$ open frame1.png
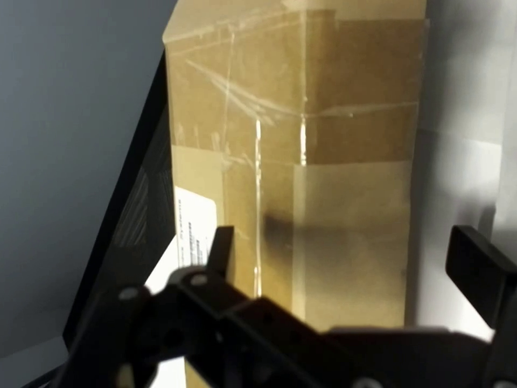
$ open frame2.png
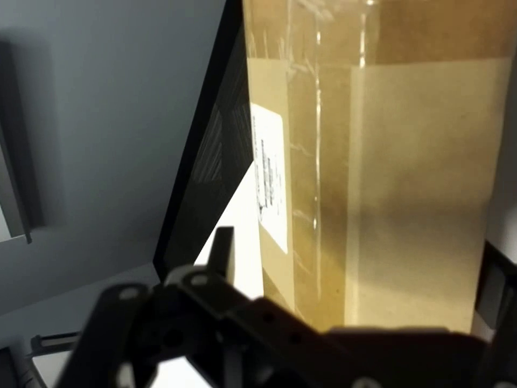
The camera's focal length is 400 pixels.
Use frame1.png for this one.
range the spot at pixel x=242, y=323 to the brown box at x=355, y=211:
5.9 centimetres
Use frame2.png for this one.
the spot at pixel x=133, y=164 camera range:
198.3 centimetres
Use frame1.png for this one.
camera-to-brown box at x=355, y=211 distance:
13.0 centimetres
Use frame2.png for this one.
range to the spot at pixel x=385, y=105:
11.0 centimetres
